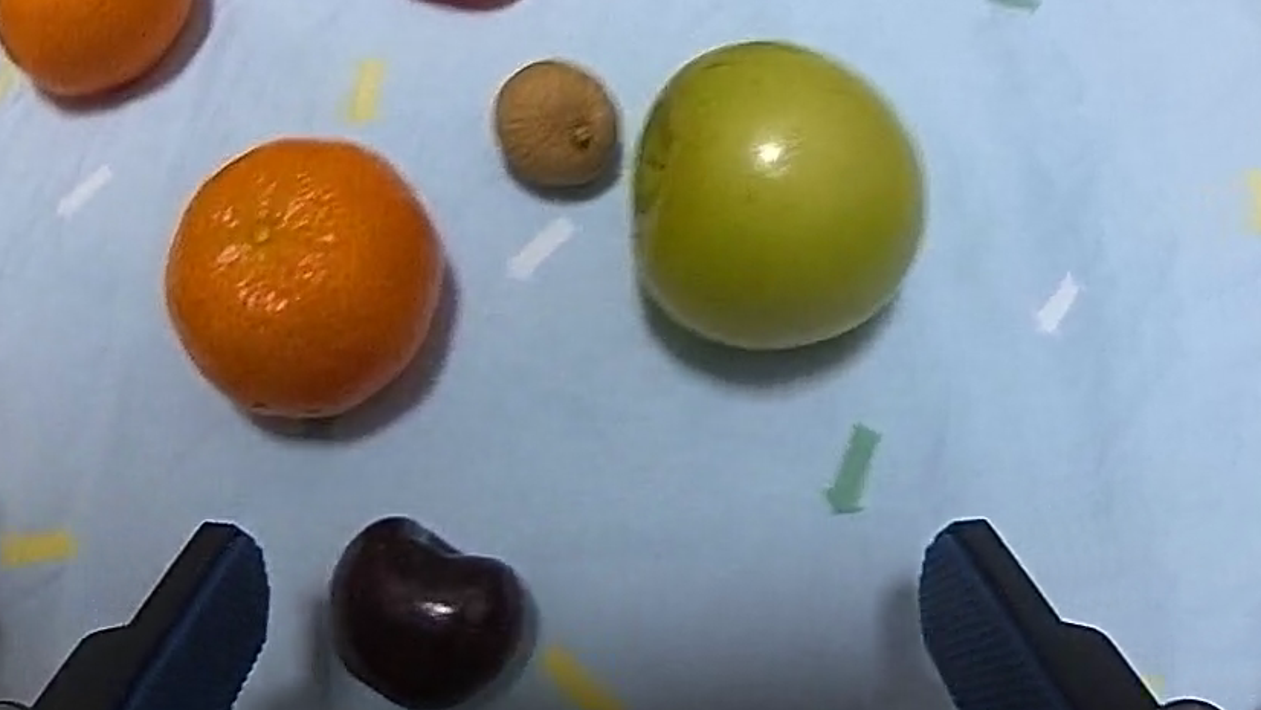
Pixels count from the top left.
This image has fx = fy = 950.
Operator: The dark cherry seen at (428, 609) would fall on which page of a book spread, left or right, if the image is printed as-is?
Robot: left
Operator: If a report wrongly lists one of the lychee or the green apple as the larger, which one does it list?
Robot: the lychee
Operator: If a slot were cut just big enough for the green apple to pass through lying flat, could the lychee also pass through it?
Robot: yes
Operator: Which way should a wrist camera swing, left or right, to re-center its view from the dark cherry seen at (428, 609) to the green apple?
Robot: right
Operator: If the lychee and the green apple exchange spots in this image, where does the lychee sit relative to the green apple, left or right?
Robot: right
